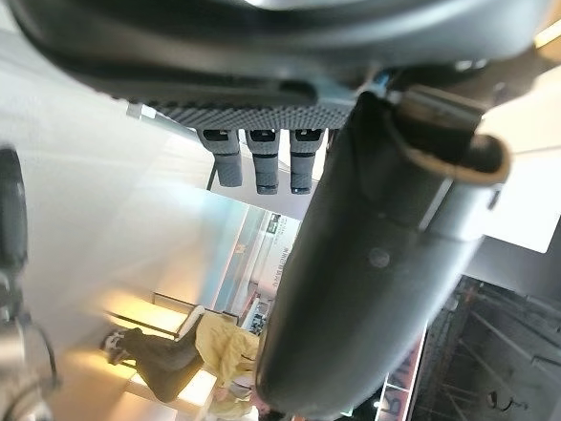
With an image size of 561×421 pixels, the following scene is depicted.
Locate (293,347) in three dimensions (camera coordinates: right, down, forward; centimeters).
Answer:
(0.4, 3.6, 7.7)

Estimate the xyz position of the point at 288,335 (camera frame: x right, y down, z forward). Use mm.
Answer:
(2, 33, 77)

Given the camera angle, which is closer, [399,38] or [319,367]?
[399,38]

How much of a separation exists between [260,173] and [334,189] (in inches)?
4.94

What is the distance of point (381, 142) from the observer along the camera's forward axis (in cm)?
5.3

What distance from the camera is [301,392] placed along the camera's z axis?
8.3 centimetres

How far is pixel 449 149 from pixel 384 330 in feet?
0.139

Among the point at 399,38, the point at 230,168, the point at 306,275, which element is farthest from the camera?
the point at 230,168

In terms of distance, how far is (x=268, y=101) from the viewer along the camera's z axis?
2.42 inches

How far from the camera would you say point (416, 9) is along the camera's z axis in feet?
0.136

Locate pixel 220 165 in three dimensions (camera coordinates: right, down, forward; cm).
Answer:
(-3.3, -2.5, 16.3)

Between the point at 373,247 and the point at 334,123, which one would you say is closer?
the point at 373,247

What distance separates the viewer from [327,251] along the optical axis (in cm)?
6.2

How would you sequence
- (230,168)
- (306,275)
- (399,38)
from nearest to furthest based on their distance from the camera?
(399,38), (306,275), (230,168)

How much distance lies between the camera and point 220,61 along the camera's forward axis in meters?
0.051

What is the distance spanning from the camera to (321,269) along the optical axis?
0.064m

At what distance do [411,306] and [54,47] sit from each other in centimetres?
8.4

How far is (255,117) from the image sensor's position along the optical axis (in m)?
0.084

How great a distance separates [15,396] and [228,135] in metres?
0.450

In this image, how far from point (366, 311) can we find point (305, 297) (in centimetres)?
1.4

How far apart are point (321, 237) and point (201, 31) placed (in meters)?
0.043

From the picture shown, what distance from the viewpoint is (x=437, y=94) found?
0.168ft

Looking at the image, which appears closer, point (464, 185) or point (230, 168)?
point (464, 185)
